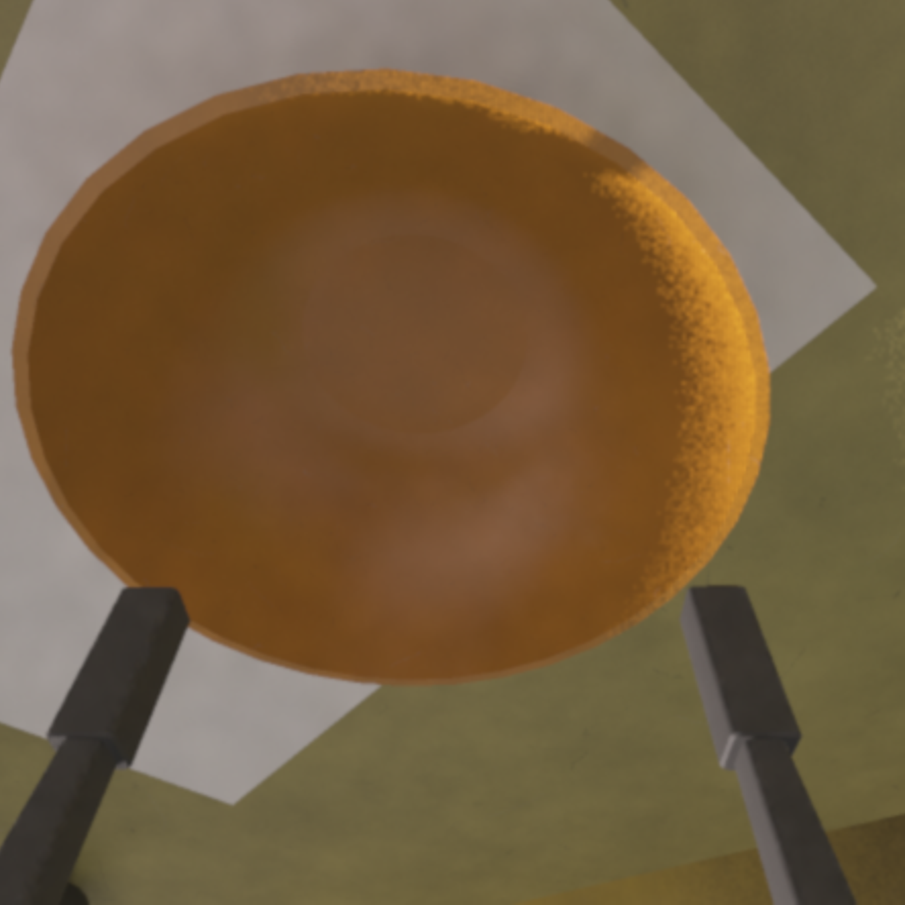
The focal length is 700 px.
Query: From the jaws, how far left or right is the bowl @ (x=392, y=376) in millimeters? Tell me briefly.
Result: 18 mm to the left or so.
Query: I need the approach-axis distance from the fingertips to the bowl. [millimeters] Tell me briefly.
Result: Something like 91 mm.
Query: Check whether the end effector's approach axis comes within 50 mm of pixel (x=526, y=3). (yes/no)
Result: no
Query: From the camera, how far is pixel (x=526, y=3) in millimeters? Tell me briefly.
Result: Depth: 160 mm.
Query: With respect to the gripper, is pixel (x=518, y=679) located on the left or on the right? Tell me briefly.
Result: Right for pixel (x=518, y=679).
